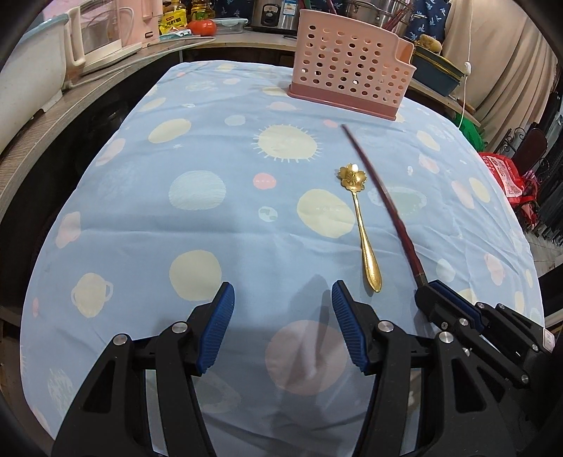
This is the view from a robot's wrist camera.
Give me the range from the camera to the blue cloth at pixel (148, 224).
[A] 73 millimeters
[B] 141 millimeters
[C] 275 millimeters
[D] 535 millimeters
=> B
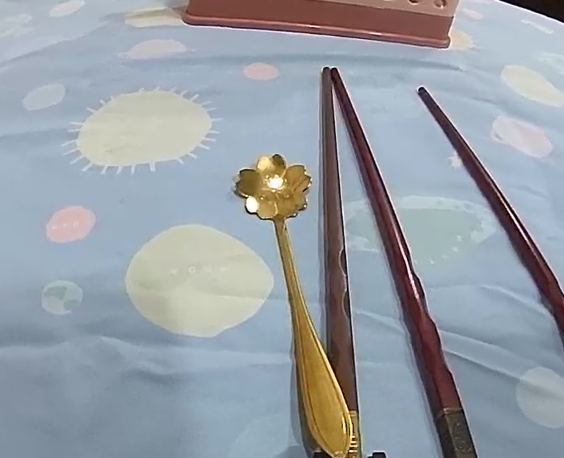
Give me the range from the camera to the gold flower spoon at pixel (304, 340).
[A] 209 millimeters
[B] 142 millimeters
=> B
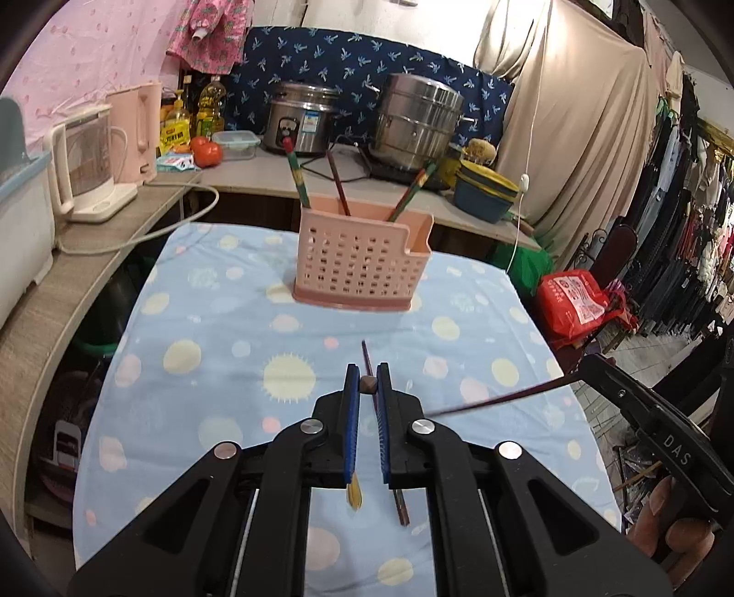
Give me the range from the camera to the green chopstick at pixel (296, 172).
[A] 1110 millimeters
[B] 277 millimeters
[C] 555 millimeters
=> B
